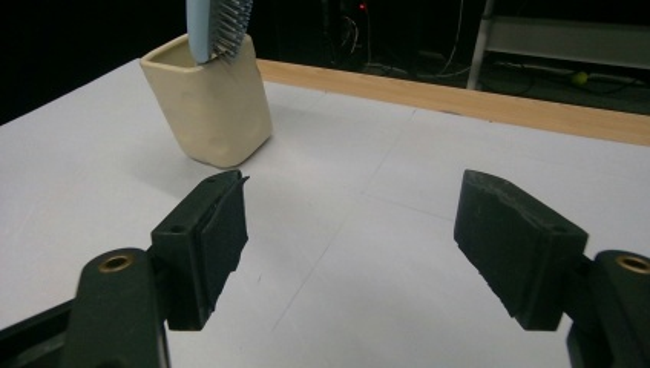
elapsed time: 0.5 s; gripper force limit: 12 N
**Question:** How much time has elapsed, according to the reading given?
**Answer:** The elapsed time is 0.5 s.

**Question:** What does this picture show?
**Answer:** A robot gripper's two dark jaws are open over a white tabletop, with a cream-coloured container holding a blue hairbrush standing behind them.

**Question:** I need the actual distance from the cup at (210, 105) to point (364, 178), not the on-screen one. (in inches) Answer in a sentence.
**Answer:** The 3D distance between the cup at (210, 105) and point (364, 178) comes to 5.8 inches.

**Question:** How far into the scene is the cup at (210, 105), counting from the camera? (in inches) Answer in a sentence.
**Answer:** The image puts the cup at (210, 105) at a depth of 11.0 inches.

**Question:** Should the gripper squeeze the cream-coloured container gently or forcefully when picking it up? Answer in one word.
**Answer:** Gently

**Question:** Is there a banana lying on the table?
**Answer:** No, there is no banana on the table.

